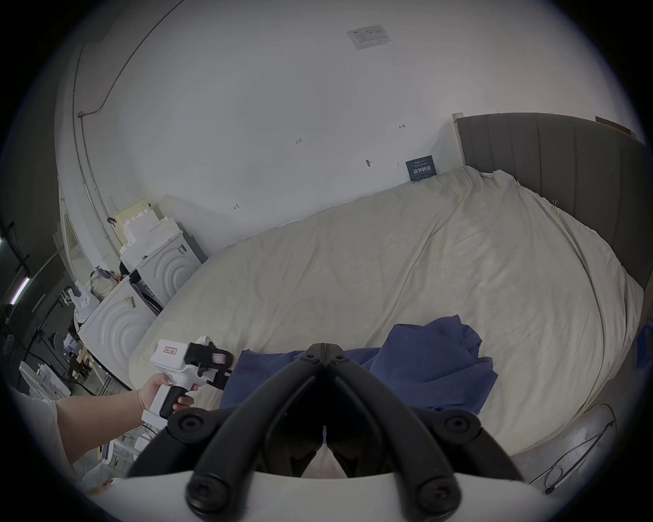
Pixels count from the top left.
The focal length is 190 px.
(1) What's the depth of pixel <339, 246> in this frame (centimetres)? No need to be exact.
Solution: 65
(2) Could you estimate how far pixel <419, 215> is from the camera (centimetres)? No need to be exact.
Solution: 60
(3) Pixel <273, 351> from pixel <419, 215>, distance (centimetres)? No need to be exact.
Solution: 60
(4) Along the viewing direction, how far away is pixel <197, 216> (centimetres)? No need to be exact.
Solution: 139
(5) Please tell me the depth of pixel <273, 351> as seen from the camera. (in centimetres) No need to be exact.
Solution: 39
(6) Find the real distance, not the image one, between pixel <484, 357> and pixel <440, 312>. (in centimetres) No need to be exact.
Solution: 12
